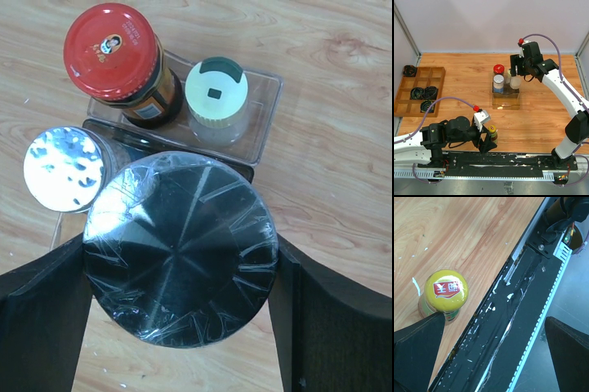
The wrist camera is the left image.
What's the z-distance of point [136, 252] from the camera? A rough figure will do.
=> 121 mm
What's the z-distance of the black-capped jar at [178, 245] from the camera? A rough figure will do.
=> 120 mm
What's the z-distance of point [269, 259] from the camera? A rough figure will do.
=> 119 mm
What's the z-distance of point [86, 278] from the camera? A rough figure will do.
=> 128 mm
